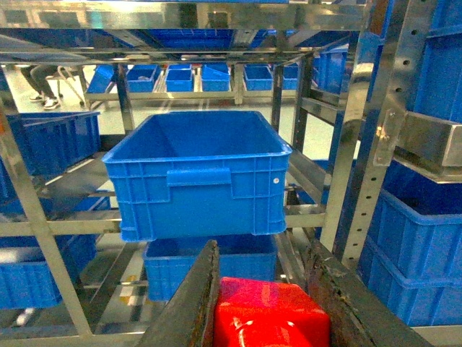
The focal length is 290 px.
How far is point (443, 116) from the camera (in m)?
0.519
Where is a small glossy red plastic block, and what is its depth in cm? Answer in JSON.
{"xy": [258, 314], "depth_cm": 7.3}
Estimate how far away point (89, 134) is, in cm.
118.0
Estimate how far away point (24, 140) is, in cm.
56.8
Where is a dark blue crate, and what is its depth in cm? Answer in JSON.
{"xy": [204, 173], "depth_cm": 47.5}
